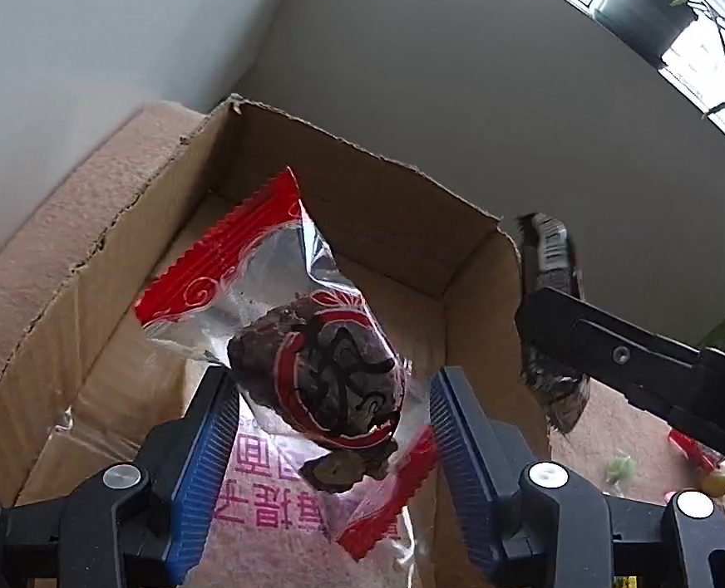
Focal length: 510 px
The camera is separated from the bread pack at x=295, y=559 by 4.8 inches.
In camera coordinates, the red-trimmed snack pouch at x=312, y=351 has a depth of 4.1 inches.
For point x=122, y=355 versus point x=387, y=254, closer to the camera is point x=122, y=355.
